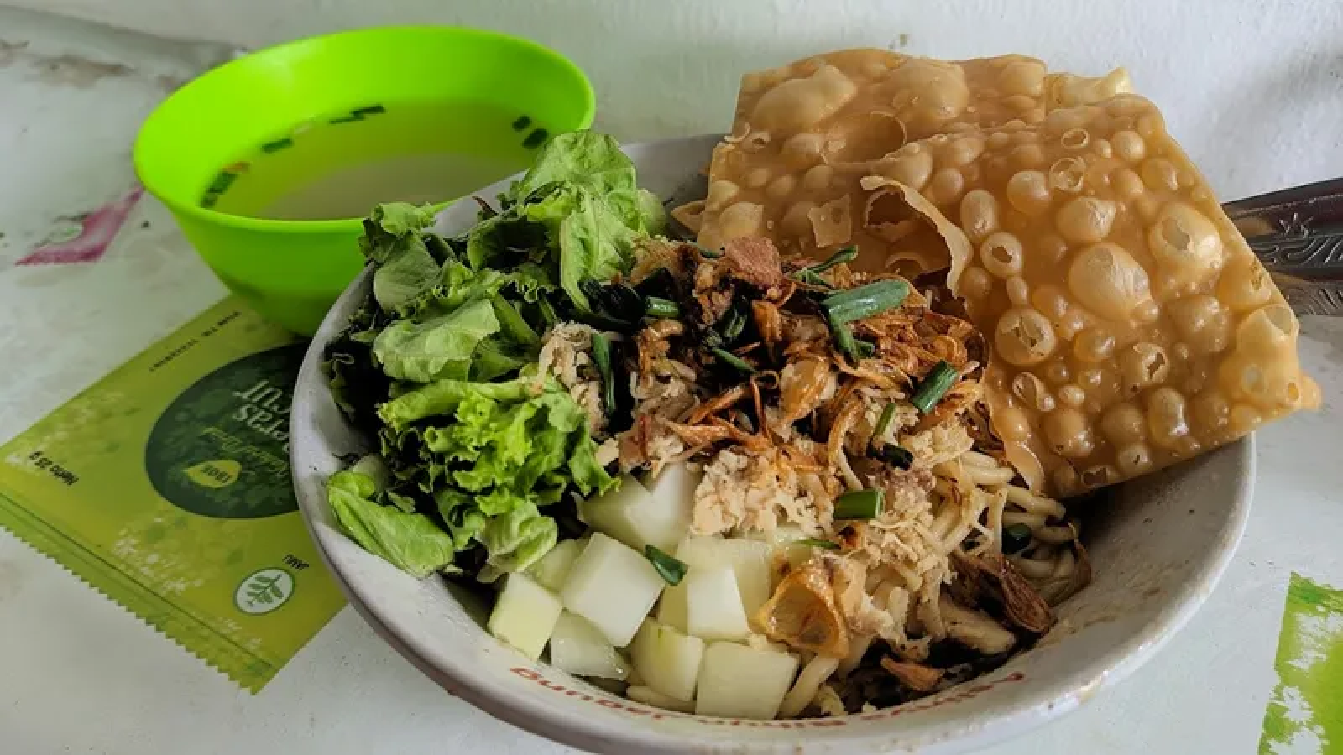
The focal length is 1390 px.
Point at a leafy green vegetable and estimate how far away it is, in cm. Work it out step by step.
Location: (482, 361)
Opposite edges: (402, 566), (576, 133)
Size in pixels = sqrt((576 - 402)^2 + (566 - 133)^2) = 467 px
True size ≈ 9.3 cm
Distance = focal length * true size / size in pixels = 1390 * 9.3 / 467 = 27.7 cm
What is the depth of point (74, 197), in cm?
45.1
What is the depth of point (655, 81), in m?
0.41
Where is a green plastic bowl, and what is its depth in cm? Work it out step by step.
Location: (326, 91)
Opposite edges: (175, 212), (538, 44)
Size in pixels = sqrt((538 - 175)^2 + (212 - 44)^2) = 400 px
True size ≈ 11.3 cm
Distance = focal length * true size / size in pixels = 1390 * 11.3 / 400 = 39.3 cm
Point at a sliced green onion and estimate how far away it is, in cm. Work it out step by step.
Location: (865, 301)
Opposite edges: (826, 311), (909, 289)
Size in pixels = sqrt((909 - 826)^2 + (311 - 289)^2) = 86 px
True size ≈ 1.7 cm
Distance = focal length * true size / size in pixels = 1390 * 1.7 / 86 = 27.5 cm
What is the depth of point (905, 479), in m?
0.27
